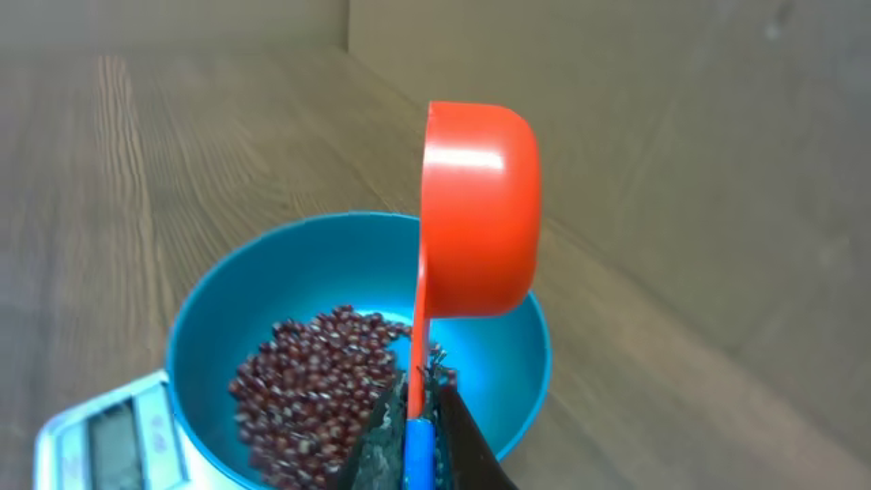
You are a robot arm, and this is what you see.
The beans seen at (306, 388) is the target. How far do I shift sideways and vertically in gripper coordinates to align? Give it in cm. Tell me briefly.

The gripper should go 6.5 cm left and 9.2 cm down.

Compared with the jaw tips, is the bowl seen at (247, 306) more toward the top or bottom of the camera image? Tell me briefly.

The bowl seen at (247, 306) is closer to the top edge than the jaw tips.

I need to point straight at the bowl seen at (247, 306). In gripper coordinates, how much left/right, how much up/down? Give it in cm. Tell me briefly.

Shift 10.0 cm left and 5.8 cm down.

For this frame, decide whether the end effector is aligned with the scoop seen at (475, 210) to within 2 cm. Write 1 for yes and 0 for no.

0

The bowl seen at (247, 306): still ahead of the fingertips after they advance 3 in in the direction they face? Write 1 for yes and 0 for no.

1

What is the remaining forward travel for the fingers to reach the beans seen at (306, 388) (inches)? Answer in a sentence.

Counting only the direction the gripper points, the beans seen at (306, 388) is ahead of the jaw tips by 4.1 in.

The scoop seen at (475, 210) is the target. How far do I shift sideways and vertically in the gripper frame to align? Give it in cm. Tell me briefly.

It's 1.0 cm right and 3.7 cm up.

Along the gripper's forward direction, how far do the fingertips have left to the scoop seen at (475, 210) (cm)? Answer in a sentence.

To be level with the scoop seen at (475, 210), the gripper must still advance 2.1 cm.

